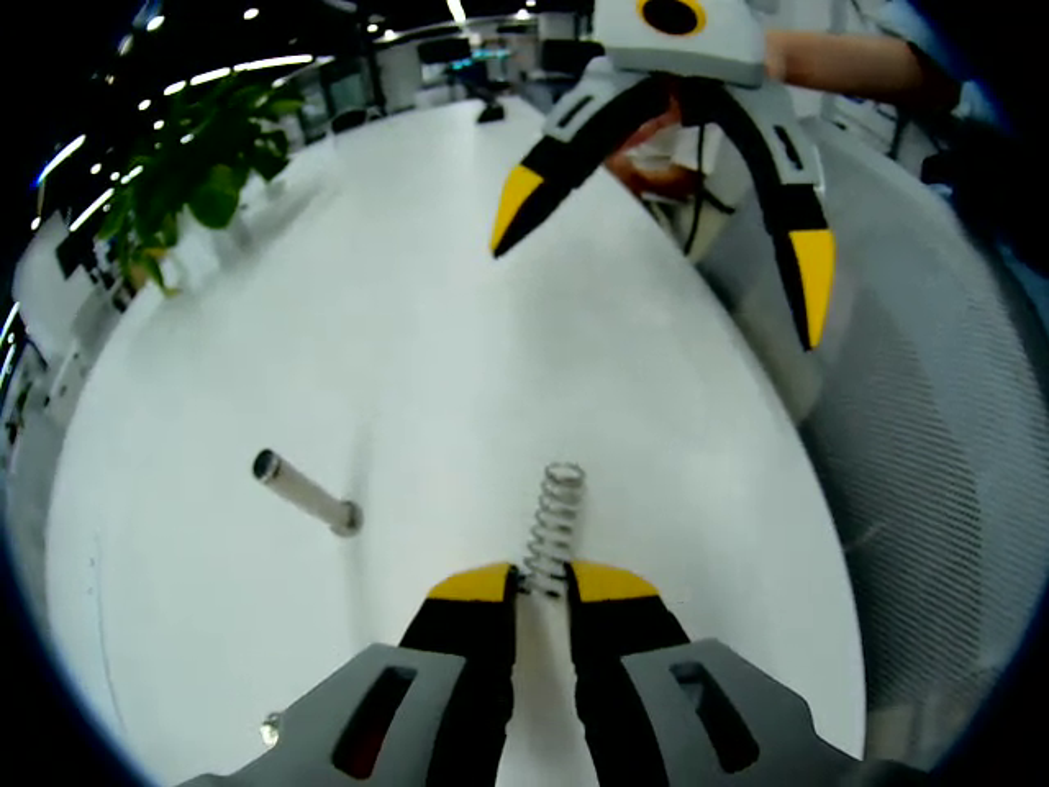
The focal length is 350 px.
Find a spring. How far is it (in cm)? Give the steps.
Position in the image: (563, 476)
Edges: (534, 524), (573, 532)
Apparent span = sqrt((573 - 534)^2 + (532 - 524)^2) = 40 px
Real span ≈ 1.5 cm
Depth = focal length * real span / apparent span = 350 * 1.5 / 40 = 13.1 cm
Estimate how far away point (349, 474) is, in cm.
14.5
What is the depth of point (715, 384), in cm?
16.4
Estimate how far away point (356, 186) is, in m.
0.399
